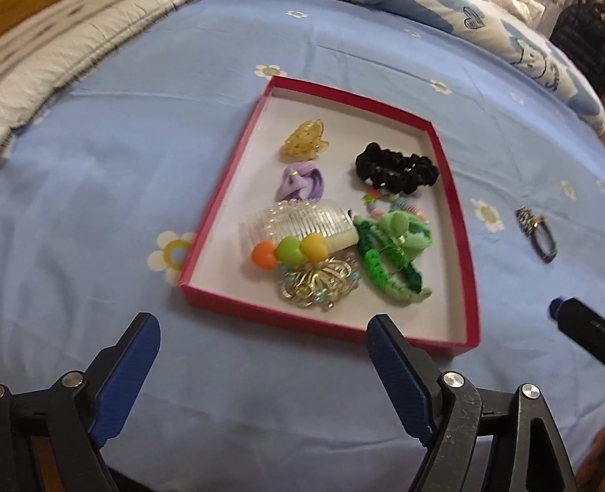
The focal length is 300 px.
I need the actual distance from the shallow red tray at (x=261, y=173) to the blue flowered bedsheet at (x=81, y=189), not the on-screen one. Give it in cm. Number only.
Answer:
17.0
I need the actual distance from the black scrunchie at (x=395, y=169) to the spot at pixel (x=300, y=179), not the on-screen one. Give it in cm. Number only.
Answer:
11.6
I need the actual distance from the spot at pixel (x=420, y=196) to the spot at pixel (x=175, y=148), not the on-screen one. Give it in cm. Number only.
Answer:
25.5
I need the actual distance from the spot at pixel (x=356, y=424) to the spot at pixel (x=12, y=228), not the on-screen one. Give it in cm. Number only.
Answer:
32.3
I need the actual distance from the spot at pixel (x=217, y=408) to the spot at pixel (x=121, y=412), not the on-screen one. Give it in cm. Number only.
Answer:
10.7
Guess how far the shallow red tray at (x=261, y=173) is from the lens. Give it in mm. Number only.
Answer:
270
